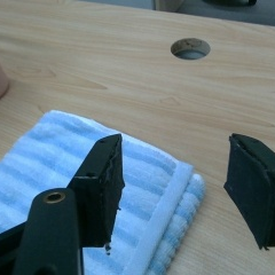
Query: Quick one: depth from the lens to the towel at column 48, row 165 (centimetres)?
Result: 19.7 cm, roughly.
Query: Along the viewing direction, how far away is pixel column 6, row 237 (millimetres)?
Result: Roughly 67 mm.
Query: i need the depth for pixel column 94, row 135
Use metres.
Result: I'd estimate 0.208 m.
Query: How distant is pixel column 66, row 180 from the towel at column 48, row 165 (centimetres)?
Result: My estimate is 2.1 cm.
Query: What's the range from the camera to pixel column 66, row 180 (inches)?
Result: It's about 7.4 in away.
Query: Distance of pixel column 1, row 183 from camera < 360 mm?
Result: yes
